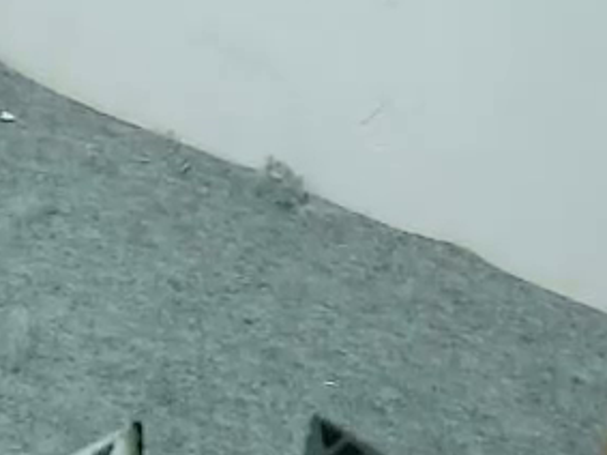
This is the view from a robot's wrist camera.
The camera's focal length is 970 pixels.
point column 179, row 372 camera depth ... 32.3 cm
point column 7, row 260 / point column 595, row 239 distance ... 26.3 cm
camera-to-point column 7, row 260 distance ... 35.3 cm
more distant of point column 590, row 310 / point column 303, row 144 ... point column 303, row 144
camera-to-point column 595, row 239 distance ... 45.4 cm
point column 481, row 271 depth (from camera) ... 41.2 cm
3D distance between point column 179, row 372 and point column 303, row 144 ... 19.9 cm
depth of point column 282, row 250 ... 39.4 cm
